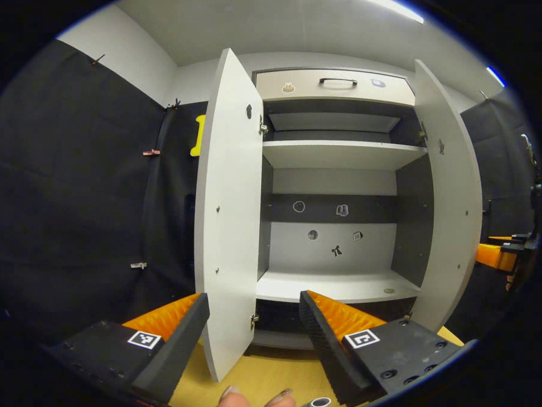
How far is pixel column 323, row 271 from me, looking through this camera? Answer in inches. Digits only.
27
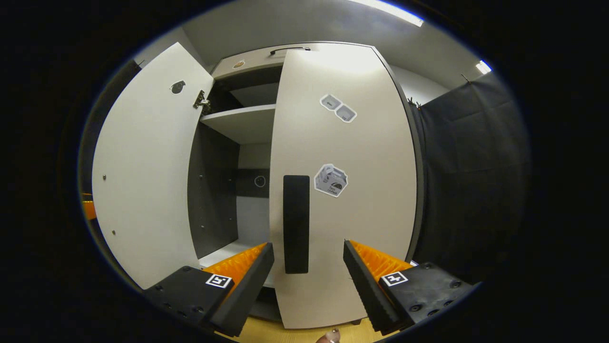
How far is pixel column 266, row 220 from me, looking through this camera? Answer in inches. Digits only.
21
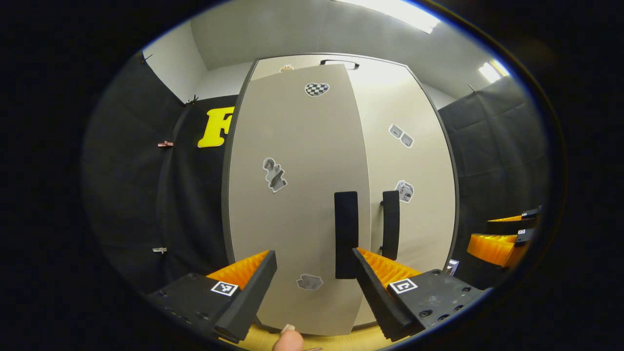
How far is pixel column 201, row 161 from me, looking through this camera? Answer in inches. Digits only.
29
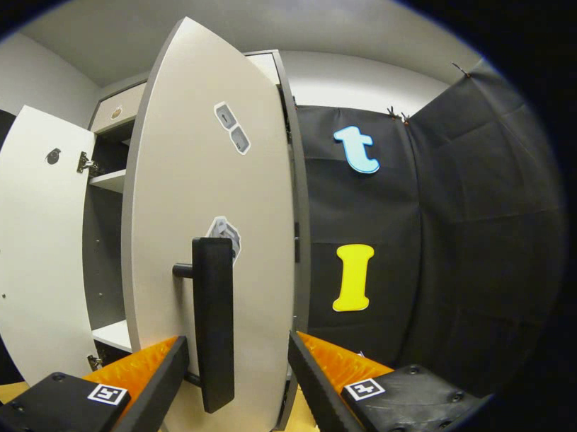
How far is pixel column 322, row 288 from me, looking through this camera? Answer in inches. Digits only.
36
